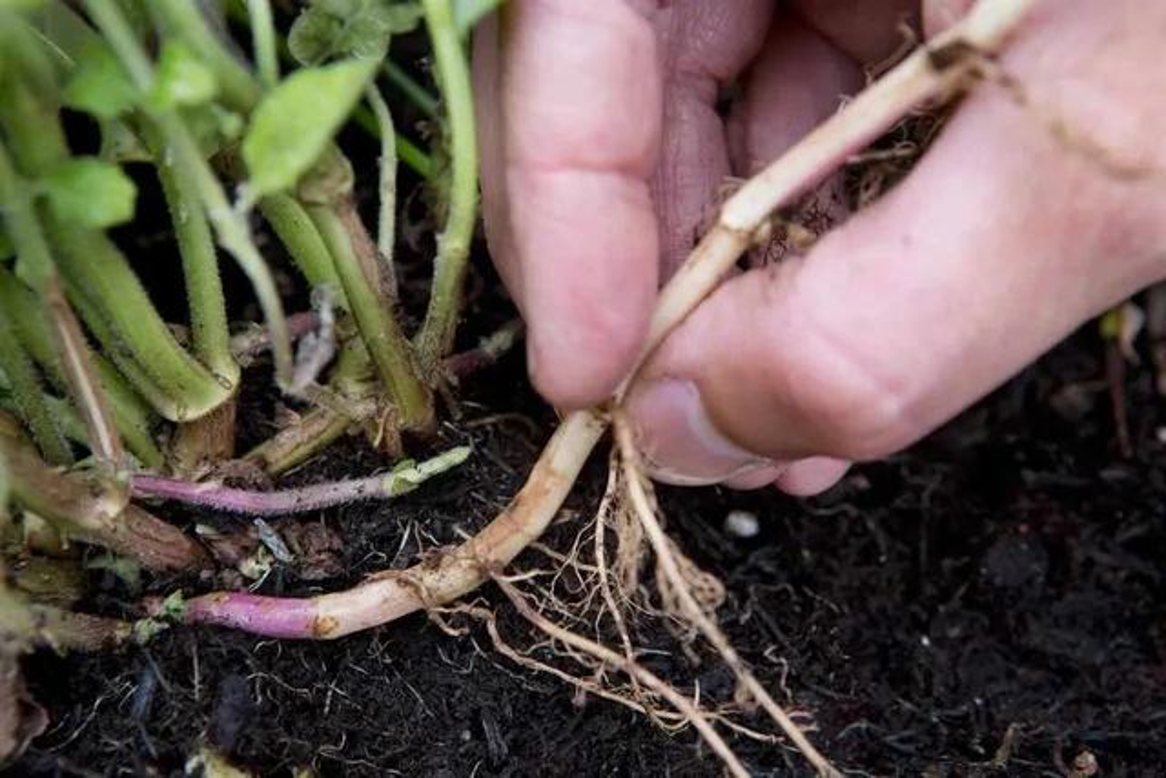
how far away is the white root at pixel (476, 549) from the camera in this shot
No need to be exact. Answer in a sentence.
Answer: I'd say 12 inches.
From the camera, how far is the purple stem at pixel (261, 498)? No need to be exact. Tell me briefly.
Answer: Around 11 inches.
